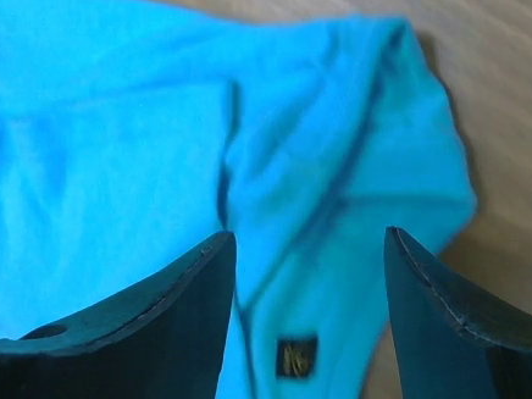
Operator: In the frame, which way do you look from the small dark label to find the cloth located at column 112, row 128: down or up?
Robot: up
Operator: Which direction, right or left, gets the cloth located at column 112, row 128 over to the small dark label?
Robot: right
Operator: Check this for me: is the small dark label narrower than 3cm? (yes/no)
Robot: yes
